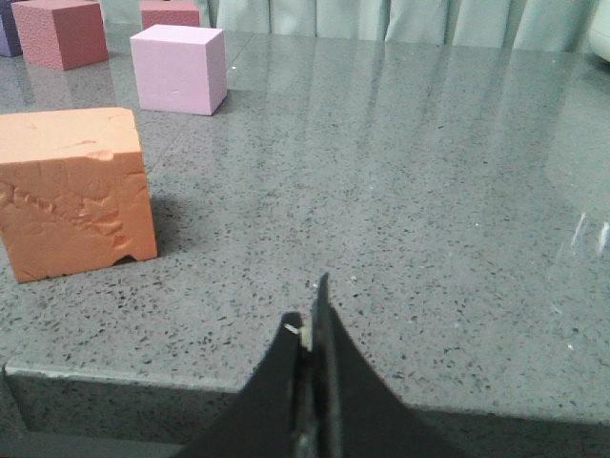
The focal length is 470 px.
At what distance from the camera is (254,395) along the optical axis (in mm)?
78

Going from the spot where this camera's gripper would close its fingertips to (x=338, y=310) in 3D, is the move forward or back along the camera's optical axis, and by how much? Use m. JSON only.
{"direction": "forward", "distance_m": 0.095}

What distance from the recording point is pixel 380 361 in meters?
0.19

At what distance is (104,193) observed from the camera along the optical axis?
208mm

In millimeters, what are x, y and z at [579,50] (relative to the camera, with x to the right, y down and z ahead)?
(408, -247, 698)

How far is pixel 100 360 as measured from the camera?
0.18 metres

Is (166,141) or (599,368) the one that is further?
(166,141)

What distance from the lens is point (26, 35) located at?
496mm

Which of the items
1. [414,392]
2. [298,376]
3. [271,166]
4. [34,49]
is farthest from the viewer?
[34,49]

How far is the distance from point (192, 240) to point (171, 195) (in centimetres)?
5.3

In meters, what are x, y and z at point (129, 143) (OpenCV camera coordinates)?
(-0.077, -0.033, 0.210)

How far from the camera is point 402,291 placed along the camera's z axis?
22.5 cm

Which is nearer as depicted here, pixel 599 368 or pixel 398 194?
pixel 599 368

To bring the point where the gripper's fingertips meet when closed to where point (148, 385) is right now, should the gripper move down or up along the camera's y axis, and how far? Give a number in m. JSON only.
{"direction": "down", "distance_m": 0.030}

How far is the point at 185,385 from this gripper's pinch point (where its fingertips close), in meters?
0.08

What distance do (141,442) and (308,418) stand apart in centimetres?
12.4

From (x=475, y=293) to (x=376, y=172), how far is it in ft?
0.42

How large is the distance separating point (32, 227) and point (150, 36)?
236 mm

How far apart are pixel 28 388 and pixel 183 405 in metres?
0.06

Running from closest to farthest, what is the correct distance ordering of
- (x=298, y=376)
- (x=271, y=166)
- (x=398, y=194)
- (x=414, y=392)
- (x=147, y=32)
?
(x=298, y=376), (x=414, y=392), (x=398, y=194), (x=271, y=166), (x=147, y=32)

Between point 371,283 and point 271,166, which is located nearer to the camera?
point 371,283

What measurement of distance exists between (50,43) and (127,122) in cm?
33.2

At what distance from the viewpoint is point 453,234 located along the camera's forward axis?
0.883 feet

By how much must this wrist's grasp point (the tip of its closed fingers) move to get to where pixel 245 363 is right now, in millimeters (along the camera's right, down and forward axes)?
(-25, 25, 68)

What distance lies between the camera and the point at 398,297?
22.1 cm

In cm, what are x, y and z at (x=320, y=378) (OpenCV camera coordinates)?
(0.3, 3.0, 8.8)

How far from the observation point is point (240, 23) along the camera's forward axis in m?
0.71
